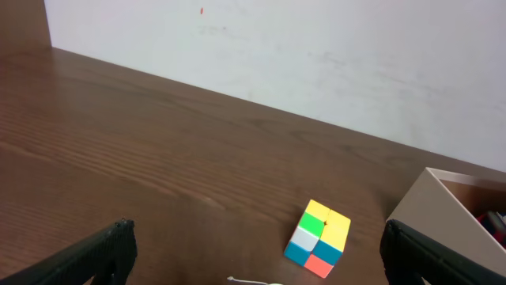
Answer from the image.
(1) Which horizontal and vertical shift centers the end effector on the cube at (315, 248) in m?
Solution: Right: 0.062 metres; down: 0.138 metres
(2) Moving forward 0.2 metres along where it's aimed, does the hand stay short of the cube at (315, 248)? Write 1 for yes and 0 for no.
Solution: 0
